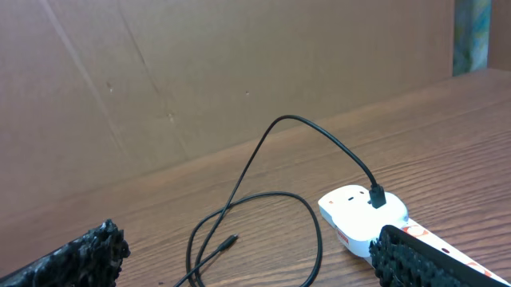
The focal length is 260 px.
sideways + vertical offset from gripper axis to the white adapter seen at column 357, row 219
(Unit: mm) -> right 105 mm, down 109 mm
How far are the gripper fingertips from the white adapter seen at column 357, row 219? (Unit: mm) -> approximately 203 mm
